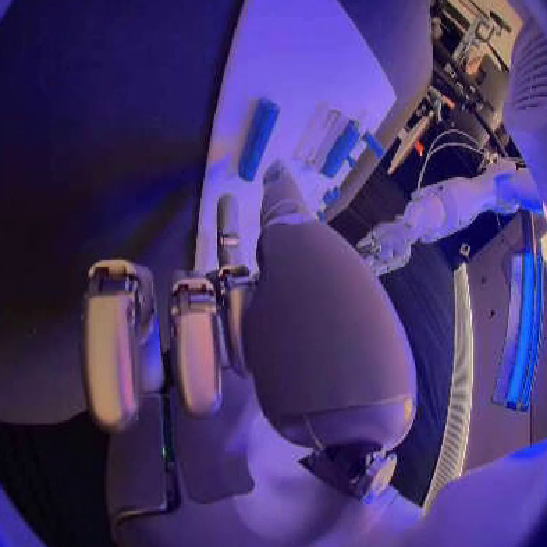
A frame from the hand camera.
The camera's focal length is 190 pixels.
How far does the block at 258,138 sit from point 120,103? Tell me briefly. approx 3.3 inches
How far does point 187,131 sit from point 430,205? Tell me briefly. approx 19.8 inches
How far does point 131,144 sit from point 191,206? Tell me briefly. approx 2.7 inches
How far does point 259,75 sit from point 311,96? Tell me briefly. approx 2.5 inches
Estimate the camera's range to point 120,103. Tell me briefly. Depth: 2.0 inches.
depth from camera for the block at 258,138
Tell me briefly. Looks like 4.3 inches.
